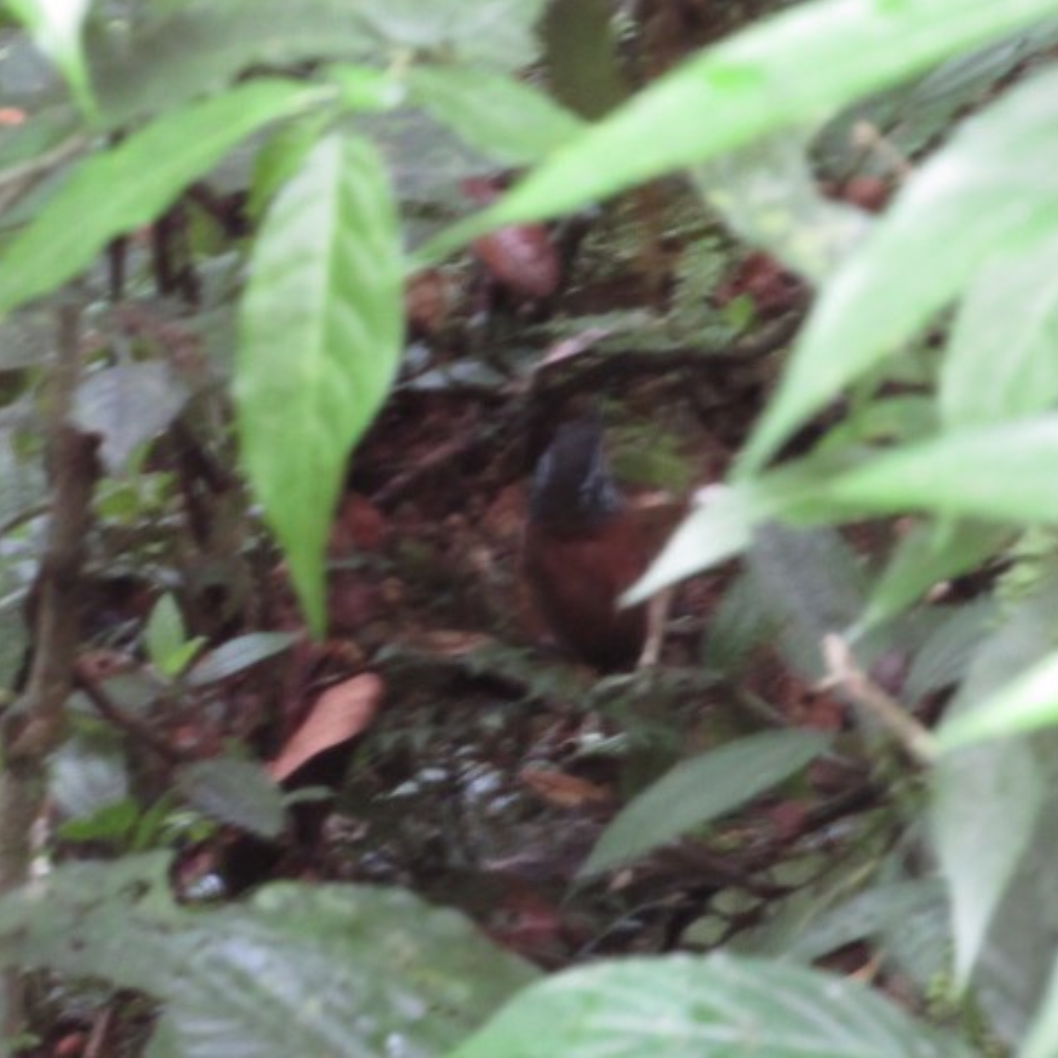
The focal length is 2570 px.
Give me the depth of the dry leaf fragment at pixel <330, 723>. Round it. roughly 97 centimetres
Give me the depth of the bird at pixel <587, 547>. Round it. roughly 115 centimetres
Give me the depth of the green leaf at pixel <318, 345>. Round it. roughly 59 centimetres
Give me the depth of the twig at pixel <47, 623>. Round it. roughly 79 centimetres
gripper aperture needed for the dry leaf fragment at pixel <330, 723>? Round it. roughly 2 centimetres
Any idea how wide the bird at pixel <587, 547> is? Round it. roughly 7 centimetres
